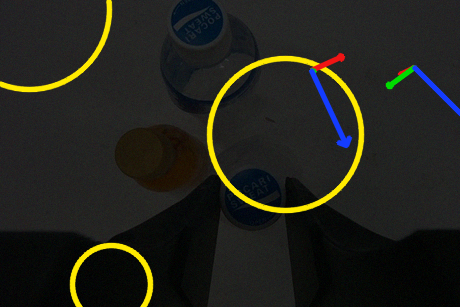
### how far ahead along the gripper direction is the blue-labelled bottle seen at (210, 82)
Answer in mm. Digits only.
57

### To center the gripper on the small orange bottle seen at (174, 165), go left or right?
left

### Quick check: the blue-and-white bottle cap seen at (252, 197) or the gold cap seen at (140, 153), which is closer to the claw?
blue-and-white bottle cap

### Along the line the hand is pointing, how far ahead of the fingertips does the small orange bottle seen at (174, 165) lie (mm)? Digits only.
65

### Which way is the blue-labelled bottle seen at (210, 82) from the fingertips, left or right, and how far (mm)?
25 left

